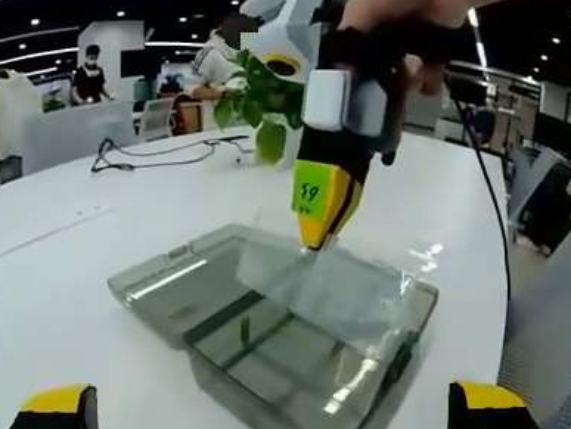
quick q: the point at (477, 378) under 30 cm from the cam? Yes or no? Yes
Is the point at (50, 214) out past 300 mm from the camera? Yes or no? Yes
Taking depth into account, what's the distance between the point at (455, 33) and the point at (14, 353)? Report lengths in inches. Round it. Around 17 in, point to point.
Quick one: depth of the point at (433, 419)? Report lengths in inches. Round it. The point at (433, 419) sits about 6 in away.
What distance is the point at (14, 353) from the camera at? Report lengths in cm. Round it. 17 cm, roughly.
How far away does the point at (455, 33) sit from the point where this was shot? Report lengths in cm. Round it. 16 cm.
